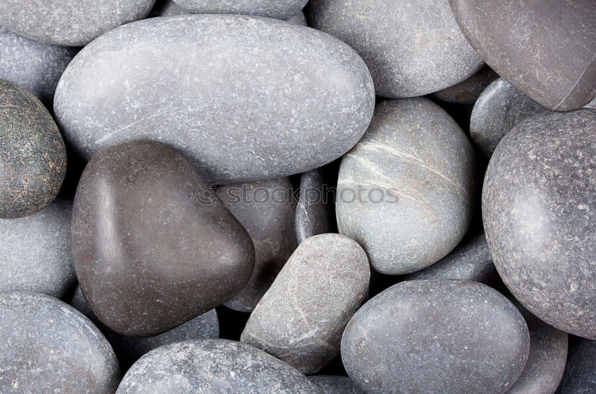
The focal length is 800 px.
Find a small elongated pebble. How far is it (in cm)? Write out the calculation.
Location: (407, 187)
Endpoints: (393, 274), (422, 98)
Size in pixels = sqrt((422 - 393)**2 + (274 - 98)**2) = 178 px
Physical size ~ 4.2 cm
Distance = focal length * physical size / size in pixels = 800 * 4.2 / 178 = 18.9 cm
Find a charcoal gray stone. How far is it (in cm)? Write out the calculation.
Location: (214, 103)
Endpoints: (59, 86), (373, 103)
Size in pixels = sqrt((373 - 59)**2 + (103 - 86)**2) = 314 px
Physical size ~ 7.1 cm
Distance = focal length * physical size / size in pixels = 800 * 7.1 / 314 = 18.1 cm
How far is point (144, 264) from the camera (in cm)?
17.4
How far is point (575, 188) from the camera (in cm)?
16.8
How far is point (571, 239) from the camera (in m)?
0.17
